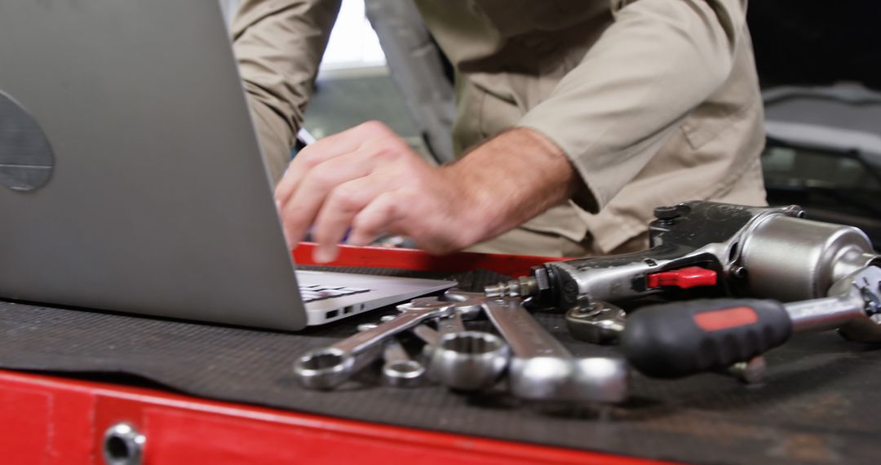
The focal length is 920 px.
Question: Tell me the distance between the camera and the open-end wrench @ <360, 347>.
Answer: 57.5 cm

